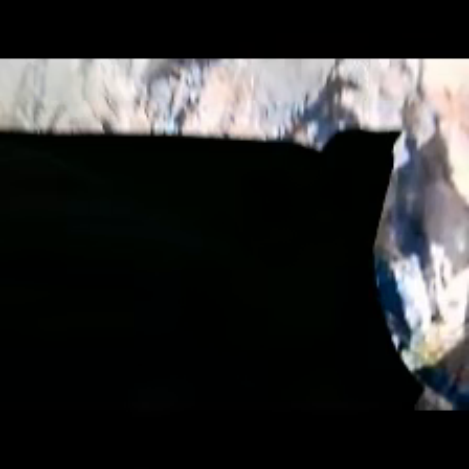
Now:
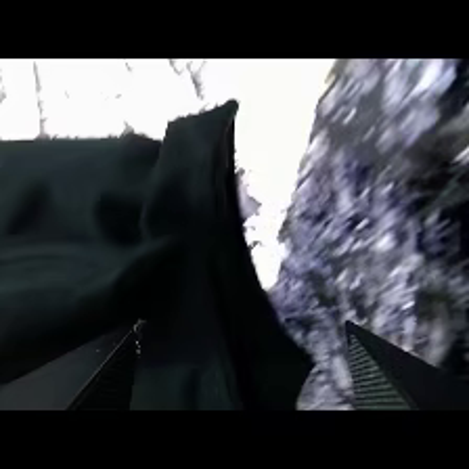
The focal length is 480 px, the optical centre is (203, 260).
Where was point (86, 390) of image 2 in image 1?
on the gripper
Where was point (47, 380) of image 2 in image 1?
on the gripper
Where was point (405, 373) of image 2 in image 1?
on the gripper
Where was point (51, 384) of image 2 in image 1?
on the gripper
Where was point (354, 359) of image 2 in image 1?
on the gripper
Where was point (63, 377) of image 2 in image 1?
on the gripper
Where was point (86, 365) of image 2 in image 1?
on the gripper
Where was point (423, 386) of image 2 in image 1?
on the gripper
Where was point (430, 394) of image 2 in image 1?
on the gripper
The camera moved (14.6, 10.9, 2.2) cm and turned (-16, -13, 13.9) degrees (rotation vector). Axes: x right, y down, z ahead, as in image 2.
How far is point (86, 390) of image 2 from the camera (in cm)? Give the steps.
Match in image 1: it moves with the camera, so can't triangulate
Depth ≈ 12.0 cm
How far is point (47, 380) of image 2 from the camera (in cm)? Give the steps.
Match in image 1: it moves with the camera, so can't triangulate
Depth ≈ 11.6 cm
